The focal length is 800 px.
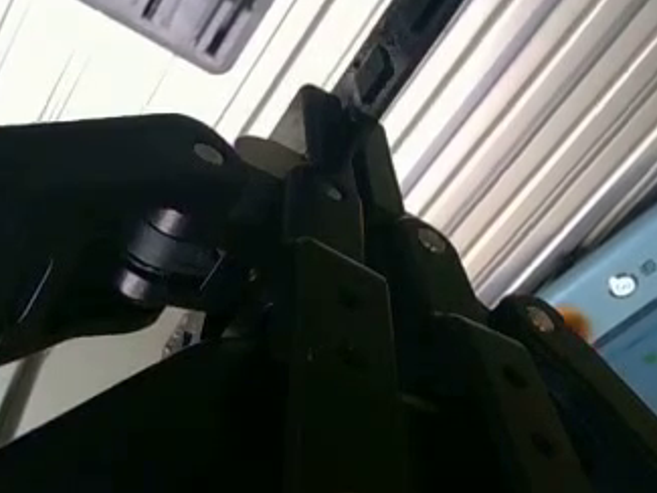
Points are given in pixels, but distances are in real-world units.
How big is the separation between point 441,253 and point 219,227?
0.034 meters

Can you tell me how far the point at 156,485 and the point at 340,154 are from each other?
0.077 m

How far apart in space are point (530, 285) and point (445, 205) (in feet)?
0.270

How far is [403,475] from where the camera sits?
0.239 feet

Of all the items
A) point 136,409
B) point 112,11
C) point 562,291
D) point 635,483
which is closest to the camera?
point 136,409

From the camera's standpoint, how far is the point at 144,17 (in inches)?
14.92

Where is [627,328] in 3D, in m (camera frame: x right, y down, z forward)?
(0.181, 0.049, 0.495)

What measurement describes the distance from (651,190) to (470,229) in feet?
0.356

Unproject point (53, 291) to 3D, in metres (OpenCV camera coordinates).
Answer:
(-0.032, 0.005, 0.093)

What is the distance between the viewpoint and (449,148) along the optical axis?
1.497ft

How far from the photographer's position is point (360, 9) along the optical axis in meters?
0.408

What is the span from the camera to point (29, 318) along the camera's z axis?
0.300 feet

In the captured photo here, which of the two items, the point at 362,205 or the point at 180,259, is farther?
the point at 362,205

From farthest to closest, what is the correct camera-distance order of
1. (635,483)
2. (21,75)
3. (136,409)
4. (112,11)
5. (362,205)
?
1. (21,75)
2. (112,11)
3. (362,205)
4. (635,483)
5. (136,409)

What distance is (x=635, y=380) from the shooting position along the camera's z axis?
0.520 m

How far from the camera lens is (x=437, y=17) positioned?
0.133m

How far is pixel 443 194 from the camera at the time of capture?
0.473 metres

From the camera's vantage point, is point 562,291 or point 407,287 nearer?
point 407,287

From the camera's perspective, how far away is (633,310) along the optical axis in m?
0.486

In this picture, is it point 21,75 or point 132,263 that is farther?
point 21,75

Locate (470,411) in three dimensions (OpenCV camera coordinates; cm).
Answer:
(1.5, 1.7, 8.8)

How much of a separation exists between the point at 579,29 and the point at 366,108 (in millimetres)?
315

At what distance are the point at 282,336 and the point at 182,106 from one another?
1.210 ft
